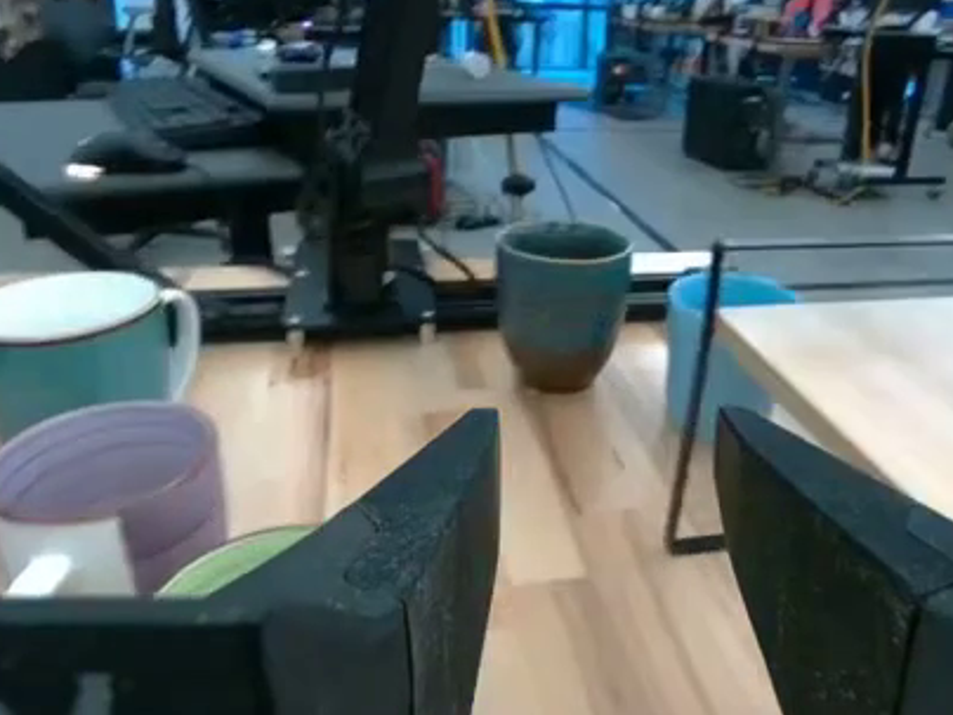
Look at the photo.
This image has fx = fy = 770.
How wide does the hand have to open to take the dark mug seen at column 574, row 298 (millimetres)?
Approximately 92 millimetres.
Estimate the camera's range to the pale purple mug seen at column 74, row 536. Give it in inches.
About 10.7 inches.
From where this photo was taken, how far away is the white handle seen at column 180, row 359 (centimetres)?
46.5 centimetres, roughly.
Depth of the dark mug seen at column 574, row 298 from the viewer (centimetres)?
53.0 centimetres, roughly.
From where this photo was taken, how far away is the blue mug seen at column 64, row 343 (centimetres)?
The blue mug seen at column 64, row 343 sits about 36.6 centimetres away.
